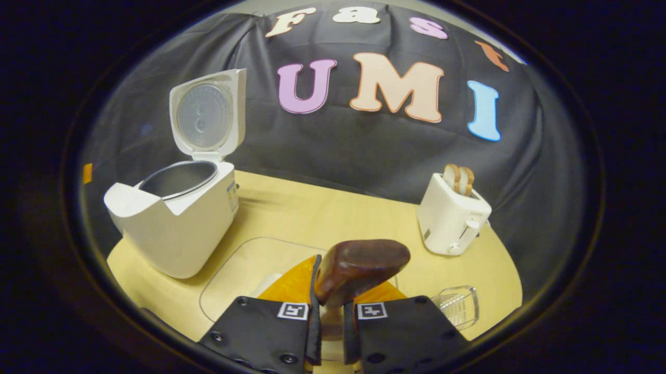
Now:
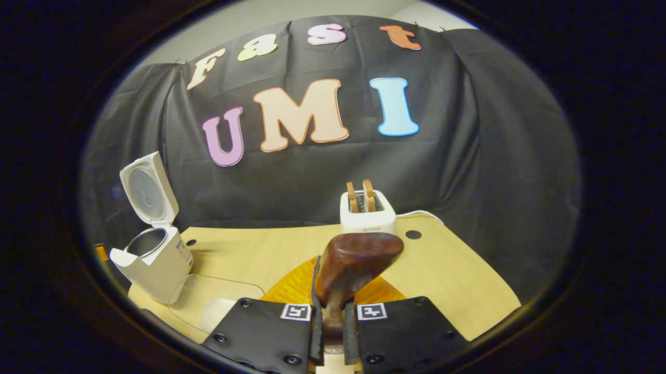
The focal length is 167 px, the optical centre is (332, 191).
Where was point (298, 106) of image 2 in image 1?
[400, 77]
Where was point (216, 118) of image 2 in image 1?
[299, 65]
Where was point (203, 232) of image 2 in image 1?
[250, 178]
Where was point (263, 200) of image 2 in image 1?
[331, 158]
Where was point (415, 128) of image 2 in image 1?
[497, 136]
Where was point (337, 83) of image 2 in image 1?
[440, 71]
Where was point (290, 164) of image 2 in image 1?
[373, 129]
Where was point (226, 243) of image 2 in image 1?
[279, 196]
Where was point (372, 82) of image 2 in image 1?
[470, 83]
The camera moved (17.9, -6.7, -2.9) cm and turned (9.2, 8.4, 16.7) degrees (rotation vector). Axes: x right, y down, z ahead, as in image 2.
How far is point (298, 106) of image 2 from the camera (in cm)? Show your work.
In image 1: (400, 77)
Lens distortion: too large to triangulate
Estimated depth ≈ 57.8 cm
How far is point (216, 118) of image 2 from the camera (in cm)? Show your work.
In image 1: (299, 65)
Lens distortion: too large to triangulate
Estimated depth ≈ 56.4 cm
